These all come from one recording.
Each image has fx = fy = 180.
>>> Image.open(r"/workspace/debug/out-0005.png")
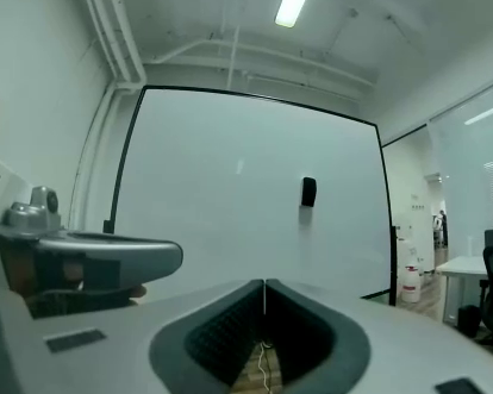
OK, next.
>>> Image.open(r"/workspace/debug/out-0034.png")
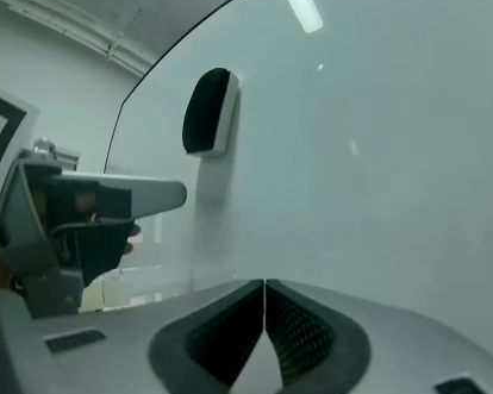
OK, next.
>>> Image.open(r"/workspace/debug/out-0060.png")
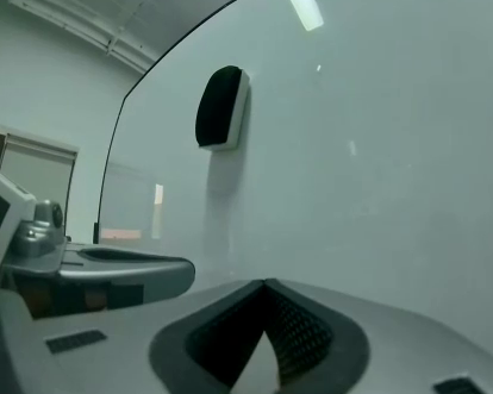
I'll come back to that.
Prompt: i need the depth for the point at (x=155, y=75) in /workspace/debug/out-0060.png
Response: 1.6 feet

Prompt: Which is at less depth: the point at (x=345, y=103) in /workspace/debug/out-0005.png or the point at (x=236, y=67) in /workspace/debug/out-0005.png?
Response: The point at (x=236, y=67) in /workspace/debug/out-0005.png

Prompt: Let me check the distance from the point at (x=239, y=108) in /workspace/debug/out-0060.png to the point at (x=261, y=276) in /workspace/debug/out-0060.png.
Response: 0.6 feet

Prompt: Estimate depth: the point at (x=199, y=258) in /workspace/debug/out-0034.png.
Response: 0.6 feet

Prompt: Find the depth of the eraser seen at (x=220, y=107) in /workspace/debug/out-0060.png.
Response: 0.6 feet

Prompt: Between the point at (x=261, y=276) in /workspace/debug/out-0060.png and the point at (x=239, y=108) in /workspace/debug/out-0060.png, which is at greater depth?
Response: The point at (x=239, y=108) in /workspace/debug/out-0060.png

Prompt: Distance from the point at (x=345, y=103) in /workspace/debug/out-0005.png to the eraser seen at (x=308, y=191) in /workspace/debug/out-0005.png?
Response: 9.7 feet

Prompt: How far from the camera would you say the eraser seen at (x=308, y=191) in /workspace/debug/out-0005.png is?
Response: 2.1 feet

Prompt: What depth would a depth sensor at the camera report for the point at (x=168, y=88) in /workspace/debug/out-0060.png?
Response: 1.2 feet

